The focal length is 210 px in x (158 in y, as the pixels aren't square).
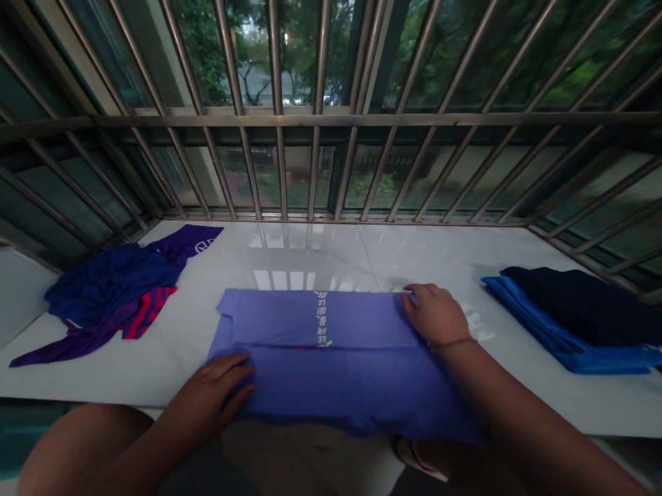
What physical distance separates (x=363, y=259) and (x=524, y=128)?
2.319 ft

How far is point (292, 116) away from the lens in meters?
0.509

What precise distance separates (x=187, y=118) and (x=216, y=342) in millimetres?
707

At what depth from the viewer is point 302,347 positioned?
1.457ft

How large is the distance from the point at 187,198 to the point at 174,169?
0.170 meters

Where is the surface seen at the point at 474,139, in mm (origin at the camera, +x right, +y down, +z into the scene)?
(403, -417, 684)

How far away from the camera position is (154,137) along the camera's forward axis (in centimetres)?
55.0

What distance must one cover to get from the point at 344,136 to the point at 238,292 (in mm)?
637

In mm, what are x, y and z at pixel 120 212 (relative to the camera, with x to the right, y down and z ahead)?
(-696, -154, 589)

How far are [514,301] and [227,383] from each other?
2.071 ft

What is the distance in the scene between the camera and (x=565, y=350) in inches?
19.65

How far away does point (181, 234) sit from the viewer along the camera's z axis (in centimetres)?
68.3

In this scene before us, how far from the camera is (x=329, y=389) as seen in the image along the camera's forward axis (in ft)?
1.319

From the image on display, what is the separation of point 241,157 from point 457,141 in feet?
9.386

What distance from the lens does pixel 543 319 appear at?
53.2 cm

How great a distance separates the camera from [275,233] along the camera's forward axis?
89.6 centimetres

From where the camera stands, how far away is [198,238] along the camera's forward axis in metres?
0.680

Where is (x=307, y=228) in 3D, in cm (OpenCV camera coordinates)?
(-10.8, -10.9, 89.9)

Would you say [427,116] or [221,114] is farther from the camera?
[427,116]
